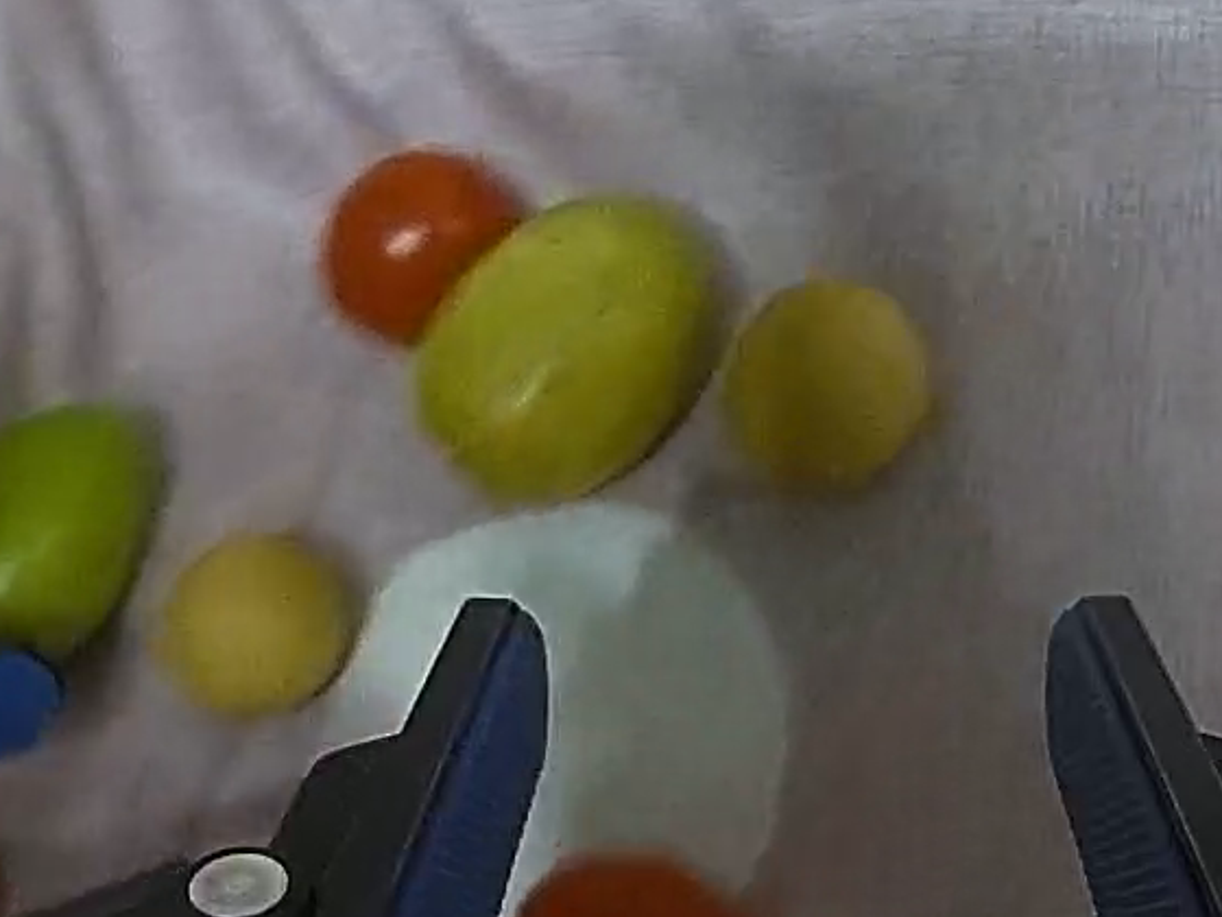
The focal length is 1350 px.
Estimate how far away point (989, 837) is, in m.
0.148
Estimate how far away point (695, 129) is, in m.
0.198
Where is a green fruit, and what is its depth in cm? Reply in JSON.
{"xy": [36, 536], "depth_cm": 17.8}
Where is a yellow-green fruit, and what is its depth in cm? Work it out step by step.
Location: (568, 348)
Edges: (453, 460), (697, 232)
Apparent span = √((697 - 453)² + (460 - 232)²) = 334 px
Actual span ≈ 4.5 cm
Depth = focal length × actual span / apparent span = 1350 × 4.5 / 334 = 18.2 cm
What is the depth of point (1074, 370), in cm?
17.6
